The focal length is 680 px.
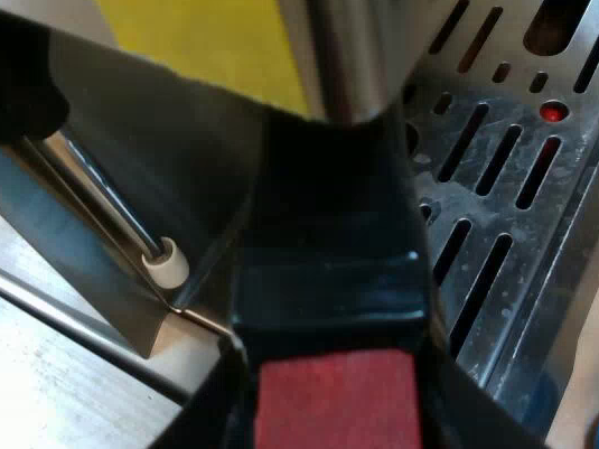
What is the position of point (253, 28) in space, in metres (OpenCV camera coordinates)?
(-0.004, -0.018, 0.064)

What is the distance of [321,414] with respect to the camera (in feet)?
0.26

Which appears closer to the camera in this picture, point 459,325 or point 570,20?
point 459,325

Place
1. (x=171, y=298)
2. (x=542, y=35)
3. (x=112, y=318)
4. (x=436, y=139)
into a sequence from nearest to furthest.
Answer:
(x=112, y=318), (x=171, y=298), (x=436, y=139), (x=542, y=35)

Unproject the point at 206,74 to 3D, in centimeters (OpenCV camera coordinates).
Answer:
(-1.0, -1.6, 7.3)

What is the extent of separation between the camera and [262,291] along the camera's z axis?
8.5cm

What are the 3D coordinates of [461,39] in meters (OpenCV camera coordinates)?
(0.072, -0.082, 0.304)

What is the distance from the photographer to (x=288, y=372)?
82 mm

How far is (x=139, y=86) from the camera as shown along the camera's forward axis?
0.20 metres

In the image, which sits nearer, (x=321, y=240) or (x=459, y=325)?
(x=321, y=240)

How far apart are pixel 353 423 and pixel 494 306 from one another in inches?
6.58

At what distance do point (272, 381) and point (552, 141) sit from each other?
0.22 m

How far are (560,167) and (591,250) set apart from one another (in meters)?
0.04

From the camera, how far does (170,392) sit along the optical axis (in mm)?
244

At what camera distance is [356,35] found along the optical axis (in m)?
0.06

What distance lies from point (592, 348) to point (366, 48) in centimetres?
24.8

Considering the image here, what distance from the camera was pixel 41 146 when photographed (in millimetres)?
172

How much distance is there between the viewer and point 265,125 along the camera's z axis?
4.07 inches

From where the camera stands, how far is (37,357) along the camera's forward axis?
262 millimetres

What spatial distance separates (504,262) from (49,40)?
0.539 feet

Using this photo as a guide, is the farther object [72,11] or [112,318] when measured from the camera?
[112,318]

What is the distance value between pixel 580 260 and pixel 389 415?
0.19 meters

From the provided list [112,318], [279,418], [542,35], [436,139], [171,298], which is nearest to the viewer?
[279,418]
